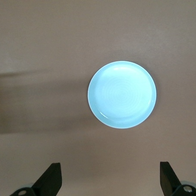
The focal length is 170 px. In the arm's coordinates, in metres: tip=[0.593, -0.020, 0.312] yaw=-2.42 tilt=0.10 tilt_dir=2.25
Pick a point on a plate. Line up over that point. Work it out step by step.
Plate: at (122, 95)
Going straight down, the gripper lands at: (117, 101)
Offset right in the image: about 0.014 m
Offset up in the image: about 0.018 m
Image right, in the arm's axes = (cos(yaw), sin(yaw)) = (cos(-2.42), sin(-2.42)) = (-0.751, -0.661)
Image up, in the arm's axes = (-sin(yaw), cos(yaw)) = (0.661, -0.751)
Move = offset right * image right + offset up * image up = 0.014 * (-0.751, -0.661) + 0.018 * (0.661, -0.751) = (0.001, -0.023) m
Target = tip + move = (0.593, -0.020) + (0.001, -0.023) = (0.594, -0.043) m
Distance to move = sqrt(0.001^2 + (-0.023)^2) = 0.023 m
Lined up to begin with (within 0.02 m)? 0.023 >= 0.02, so no
